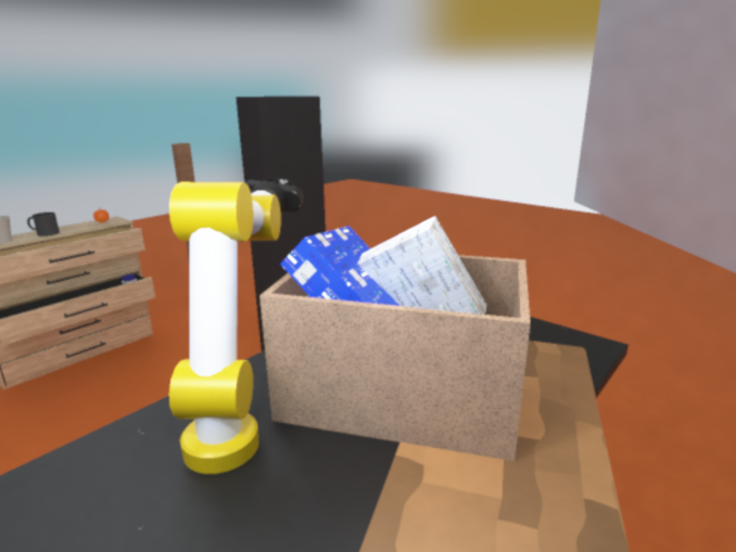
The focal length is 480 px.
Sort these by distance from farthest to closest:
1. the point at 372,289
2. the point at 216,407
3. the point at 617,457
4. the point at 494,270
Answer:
the point at 617,457 → the point at 494,270 → the point at 372,289 → the point at 216,407

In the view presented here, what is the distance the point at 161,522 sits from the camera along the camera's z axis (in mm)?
610

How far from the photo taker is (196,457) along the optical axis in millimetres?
674

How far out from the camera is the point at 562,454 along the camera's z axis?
70.3 centimetres

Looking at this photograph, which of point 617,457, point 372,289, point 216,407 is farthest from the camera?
point 617,457

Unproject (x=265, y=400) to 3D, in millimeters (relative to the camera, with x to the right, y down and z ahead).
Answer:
(-176, 216, 845)

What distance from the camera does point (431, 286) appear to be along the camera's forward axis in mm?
782

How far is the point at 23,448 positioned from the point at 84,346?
614 millimetres

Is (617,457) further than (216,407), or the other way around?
(617,457)

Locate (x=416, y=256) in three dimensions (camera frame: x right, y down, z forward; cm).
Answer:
(7.7, -3.1, 76.7)

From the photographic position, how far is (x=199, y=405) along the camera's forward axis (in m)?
0.656

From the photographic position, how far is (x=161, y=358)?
2283 millimetres

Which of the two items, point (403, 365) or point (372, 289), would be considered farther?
point (372, 289)

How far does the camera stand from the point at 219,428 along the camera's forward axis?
26.89 inches

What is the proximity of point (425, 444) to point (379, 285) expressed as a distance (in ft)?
0.852

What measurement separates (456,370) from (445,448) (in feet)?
0.442

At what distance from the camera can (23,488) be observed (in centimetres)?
66.8

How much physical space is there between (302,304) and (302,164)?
147.9 centimetres

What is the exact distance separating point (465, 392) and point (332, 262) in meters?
0.269

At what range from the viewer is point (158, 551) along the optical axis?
0.571 meters

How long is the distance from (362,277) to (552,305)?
2.273 meters

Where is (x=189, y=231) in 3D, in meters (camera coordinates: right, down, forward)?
(-0.242, -0.061, 0.663)
